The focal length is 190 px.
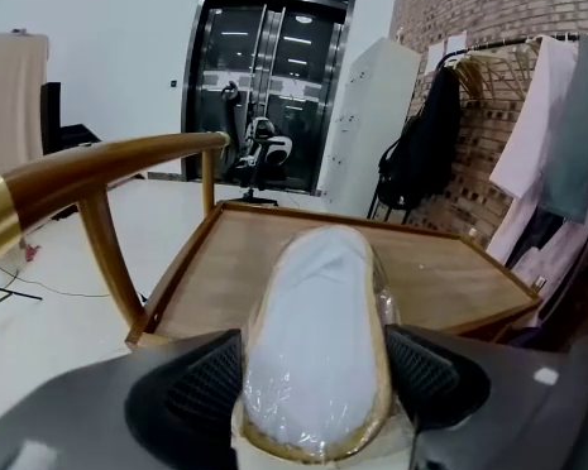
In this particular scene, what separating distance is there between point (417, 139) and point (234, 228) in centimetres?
92.5

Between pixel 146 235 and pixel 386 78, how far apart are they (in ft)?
7.82

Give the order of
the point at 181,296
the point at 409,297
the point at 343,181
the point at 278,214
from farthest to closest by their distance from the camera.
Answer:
the point at 343,181, the point at 278,214, the point at 409,297, the point at 181,296

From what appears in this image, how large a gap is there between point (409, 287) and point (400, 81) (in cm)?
189.0

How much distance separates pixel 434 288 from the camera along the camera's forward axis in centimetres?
23.8

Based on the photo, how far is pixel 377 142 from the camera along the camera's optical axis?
150.1 centimetres

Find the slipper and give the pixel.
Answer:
(316,336)

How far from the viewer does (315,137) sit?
2463mm

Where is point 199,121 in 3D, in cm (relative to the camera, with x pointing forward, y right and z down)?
(227.3, -130.8, -153.5)

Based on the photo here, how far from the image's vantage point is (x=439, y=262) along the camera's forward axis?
1.016 feet

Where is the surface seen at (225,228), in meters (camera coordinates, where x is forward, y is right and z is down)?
(0.301, -0.110, -0.011)

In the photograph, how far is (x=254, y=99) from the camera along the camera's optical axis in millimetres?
2191

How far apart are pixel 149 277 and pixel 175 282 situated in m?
1.18

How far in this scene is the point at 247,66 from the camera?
1.97 metres

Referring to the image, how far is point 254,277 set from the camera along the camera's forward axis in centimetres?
21.6

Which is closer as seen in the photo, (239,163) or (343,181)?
(239,163)

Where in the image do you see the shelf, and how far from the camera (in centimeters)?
(462, 273), 28.3 centimeters

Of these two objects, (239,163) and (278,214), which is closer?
(278,214)

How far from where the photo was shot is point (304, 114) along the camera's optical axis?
2317mm
